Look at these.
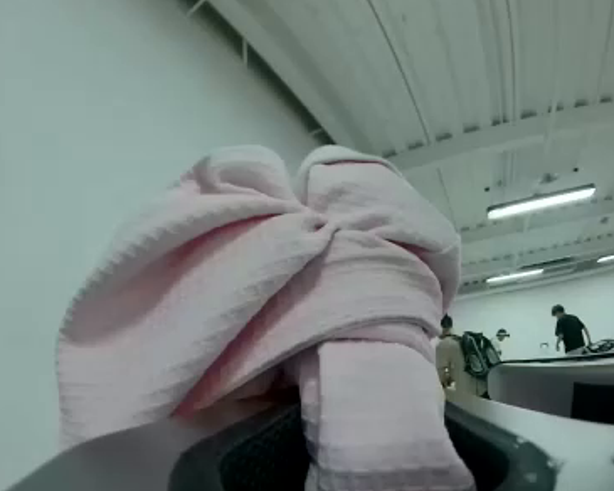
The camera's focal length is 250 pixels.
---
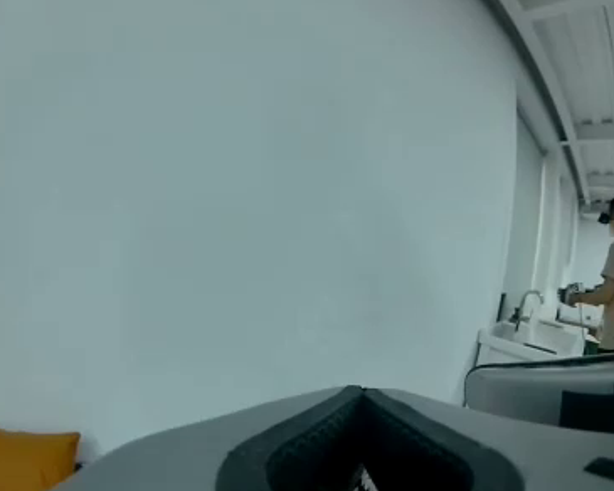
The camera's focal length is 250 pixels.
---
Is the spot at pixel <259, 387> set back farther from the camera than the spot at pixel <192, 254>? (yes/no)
Yes.

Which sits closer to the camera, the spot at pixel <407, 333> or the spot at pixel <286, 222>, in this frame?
spot at pixel <286, 222>

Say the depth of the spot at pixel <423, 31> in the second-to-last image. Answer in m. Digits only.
1.000

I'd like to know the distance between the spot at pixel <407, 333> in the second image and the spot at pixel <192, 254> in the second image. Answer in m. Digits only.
0.689

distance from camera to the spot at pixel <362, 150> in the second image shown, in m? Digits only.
0.626

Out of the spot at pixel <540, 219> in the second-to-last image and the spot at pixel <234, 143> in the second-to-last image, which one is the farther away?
spot at pixel <540, 219> in the second-to-last image

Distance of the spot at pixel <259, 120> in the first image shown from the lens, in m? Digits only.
1.150

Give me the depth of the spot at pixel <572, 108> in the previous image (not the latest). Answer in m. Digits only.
1.062

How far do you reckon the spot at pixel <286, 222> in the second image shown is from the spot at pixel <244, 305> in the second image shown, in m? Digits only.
0.194

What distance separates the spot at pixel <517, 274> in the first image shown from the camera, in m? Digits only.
3.015

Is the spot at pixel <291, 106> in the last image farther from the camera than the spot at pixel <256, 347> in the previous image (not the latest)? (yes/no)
Yes.

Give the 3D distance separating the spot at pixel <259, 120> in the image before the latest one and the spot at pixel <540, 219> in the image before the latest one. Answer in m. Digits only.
3.218

